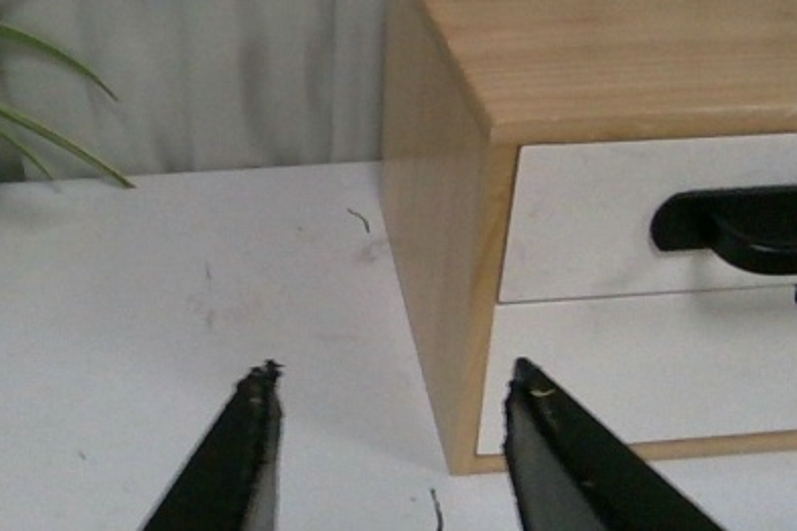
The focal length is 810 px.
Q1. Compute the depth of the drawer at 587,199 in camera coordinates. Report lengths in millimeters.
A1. 324mm

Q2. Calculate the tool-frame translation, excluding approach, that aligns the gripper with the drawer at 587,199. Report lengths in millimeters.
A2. 108mm to the right and 97mm down

